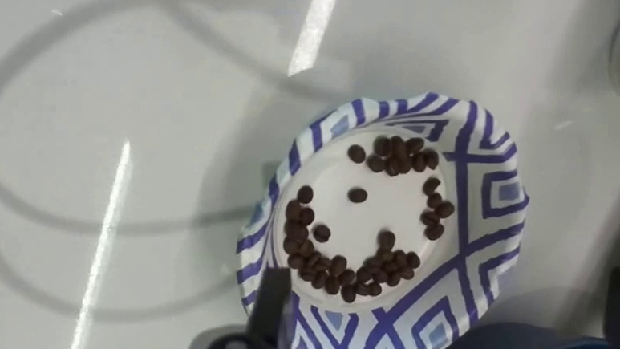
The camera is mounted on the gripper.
- How far from the camera would you say pixel 274,61 is?
- 26.9 cm.
- Give me the depth of pixel 318,143.
- 24.6 cm.
- ok so pixel 604,268 and pixel 38,49, which one is further away from the camera in this shot
- Pixel 604,268.
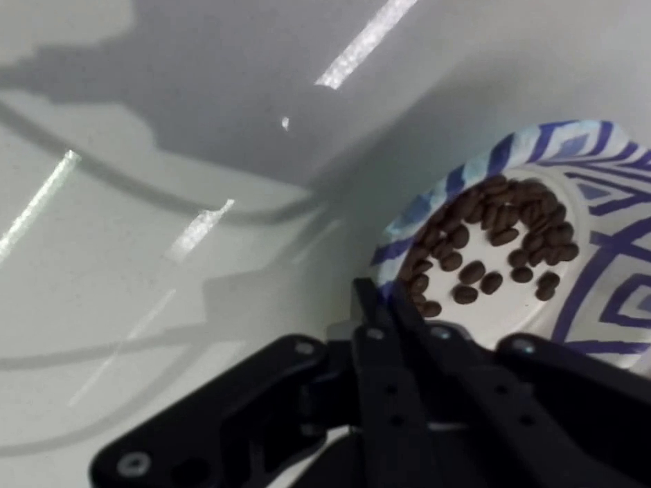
- How far from the camera would you say pixel 205,208 is?
- 17.2 cm.
- Give me the depth of pixel 165,439.
- 9.0 cm.
- ok so pixel 297,369 and pixel 182,17, which one is further away from the camera in this shot
- Pixel 182,17.
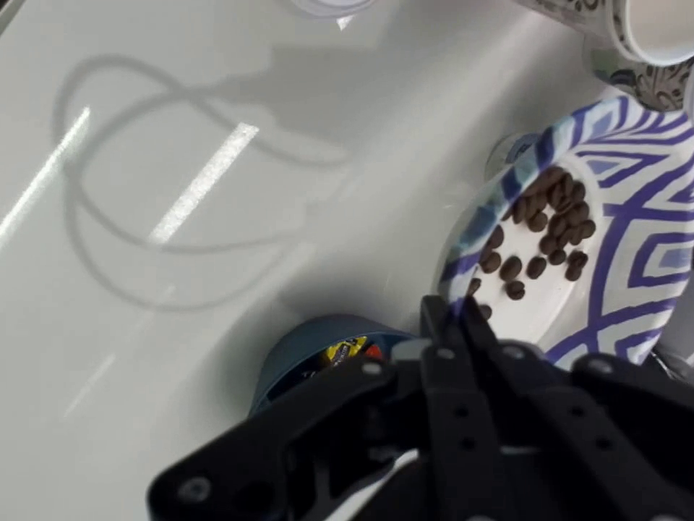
- How far from the camera would you say pixel 213,289 is?
- 40.3 cm.
- Give me the depth of pixel 336,205.
- 40.5 cm.
- ok so pixel 92,320 and pixel 376,360, which one is further away from the camera in this shot
- Pixel 92,320.
